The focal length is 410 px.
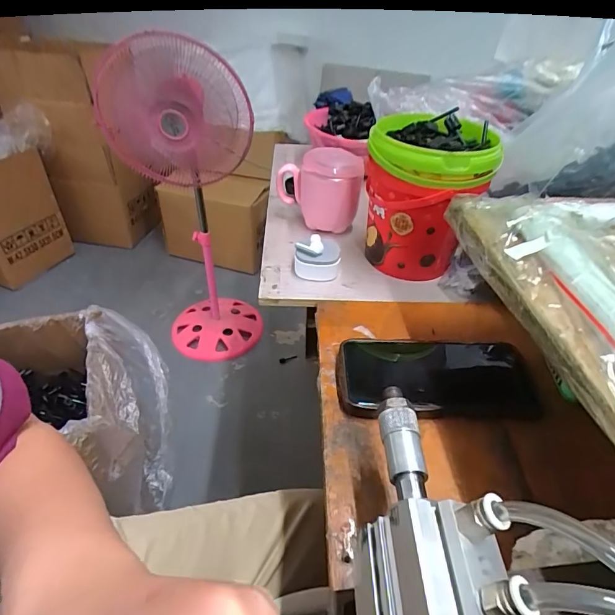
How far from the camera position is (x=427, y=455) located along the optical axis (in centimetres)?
32.5

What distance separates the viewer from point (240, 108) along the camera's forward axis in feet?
3.029

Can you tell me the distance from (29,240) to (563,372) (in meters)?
1.880

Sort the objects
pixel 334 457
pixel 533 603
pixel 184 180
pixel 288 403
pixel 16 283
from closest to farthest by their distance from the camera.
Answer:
pixel 533 603
pixel 334 457
pixel 184 180
pixel 288 403
pixel 16 283

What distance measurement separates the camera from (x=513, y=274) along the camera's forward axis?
264mm

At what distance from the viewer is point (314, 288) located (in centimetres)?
47.2

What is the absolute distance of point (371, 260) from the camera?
1.691ft

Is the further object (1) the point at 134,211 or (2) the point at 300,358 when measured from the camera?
(1) the point at 134,211

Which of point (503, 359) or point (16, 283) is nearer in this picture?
point (503, 359)

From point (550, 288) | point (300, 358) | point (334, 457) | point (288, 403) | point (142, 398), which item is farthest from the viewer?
point (300, 358)

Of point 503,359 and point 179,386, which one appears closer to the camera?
point 503,359

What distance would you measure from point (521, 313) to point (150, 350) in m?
0.767

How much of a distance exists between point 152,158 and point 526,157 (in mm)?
871

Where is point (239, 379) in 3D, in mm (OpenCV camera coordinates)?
(-208, 219, 1262)

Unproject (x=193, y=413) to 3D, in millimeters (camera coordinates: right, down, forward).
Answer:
(-326, 304, 1179)

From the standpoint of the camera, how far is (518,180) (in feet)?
1.615

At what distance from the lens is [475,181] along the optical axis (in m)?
0.403

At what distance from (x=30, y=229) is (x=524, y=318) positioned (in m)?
1.826

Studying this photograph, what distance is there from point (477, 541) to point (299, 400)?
1.026m

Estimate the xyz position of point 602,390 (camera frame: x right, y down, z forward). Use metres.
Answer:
(0.136, 0.038, 0.189)

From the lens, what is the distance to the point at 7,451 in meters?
0.250

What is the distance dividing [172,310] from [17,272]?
0.631m

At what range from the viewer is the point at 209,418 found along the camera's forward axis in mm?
1181
